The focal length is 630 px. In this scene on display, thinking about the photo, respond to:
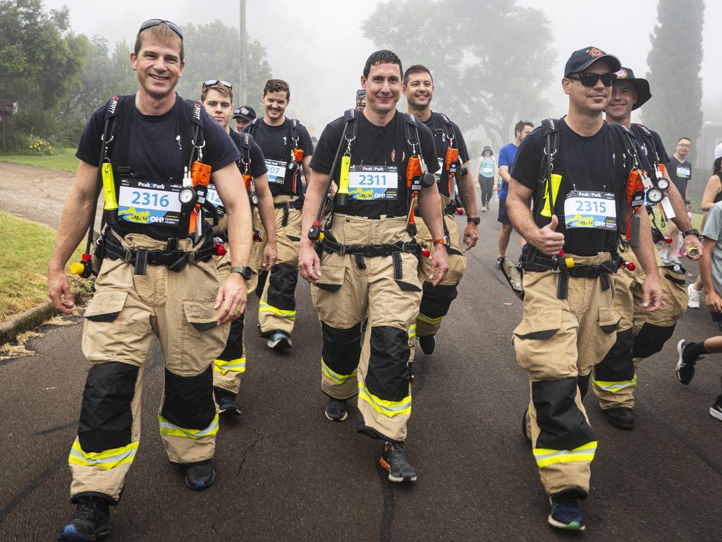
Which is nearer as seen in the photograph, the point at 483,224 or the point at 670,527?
the point at 670,527

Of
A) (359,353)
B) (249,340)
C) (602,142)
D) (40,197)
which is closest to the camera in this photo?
(602,142)

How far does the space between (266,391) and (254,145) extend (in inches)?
71.7

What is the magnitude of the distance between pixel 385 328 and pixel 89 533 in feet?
5.71

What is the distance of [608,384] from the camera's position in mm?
4297

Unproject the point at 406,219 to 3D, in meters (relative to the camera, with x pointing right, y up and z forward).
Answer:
(0.28, 0.32, 3.92)

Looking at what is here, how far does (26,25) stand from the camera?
23.2 m

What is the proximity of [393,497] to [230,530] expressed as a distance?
844mm

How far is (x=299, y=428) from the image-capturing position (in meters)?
4.05

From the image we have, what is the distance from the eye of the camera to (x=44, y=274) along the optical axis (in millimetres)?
6809

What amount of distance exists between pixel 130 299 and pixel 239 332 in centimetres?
148

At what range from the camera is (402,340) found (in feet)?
11.6

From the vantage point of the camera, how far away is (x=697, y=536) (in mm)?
2955

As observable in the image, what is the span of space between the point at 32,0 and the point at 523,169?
2565 cm

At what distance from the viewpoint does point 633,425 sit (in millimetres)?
4211

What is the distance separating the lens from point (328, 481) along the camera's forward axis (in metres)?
3.38

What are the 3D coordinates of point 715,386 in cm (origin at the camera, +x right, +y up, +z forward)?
(287, -93, 509)

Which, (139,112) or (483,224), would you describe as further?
(483,224)

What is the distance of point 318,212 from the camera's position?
152 inches

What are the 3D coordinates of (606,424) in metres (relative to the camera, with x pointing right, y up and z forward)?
(1.66, -1.04, 4.25)

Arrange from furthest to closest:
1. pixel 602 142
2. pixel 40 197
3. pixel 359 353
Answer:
pixel 40 197, pixel 359 353, pixel 602 142

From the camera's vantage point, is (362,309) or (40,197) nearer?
(362,309)

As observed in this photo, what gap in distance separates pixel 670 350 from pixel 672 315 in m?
1.73
